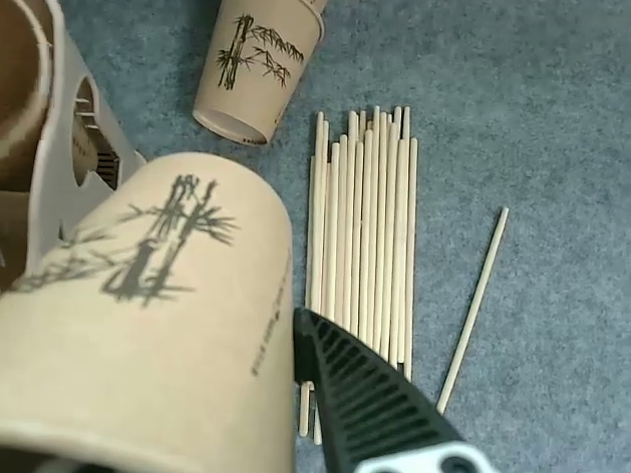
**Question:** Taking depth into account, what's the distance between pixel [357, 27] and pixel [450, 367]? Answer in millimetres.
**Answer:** About 273 millimeters

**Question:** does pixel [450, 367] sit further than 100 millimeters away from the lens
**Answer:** Yes

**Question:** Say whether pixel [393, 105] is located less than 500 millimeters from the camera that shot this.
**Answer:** Yes

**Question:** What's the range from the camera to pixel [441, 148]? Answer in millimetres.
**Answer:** About 352 millimeters

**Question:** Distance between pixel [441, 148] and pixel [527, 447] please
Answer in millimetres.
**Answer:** About 224 millimeters

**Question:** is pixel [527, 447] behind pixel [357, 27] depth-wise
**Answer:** No

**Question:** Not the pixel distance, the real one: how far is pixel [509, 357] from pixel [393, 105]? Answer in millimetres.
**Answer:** About 208 millimeters

